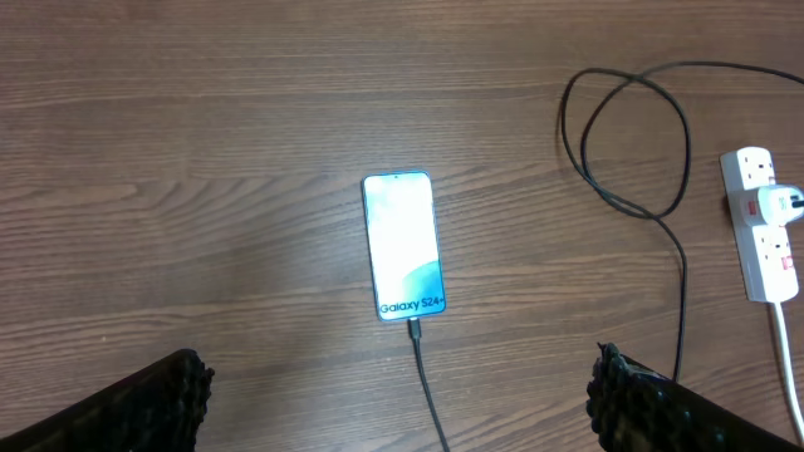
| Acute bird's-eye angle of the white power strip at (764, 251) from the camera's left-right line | 81 deg |
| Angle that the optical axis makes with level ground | 76 deg |
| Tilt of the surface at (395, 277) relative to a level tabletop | 2 deg |
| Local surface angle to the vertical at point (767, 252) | 87 deg |
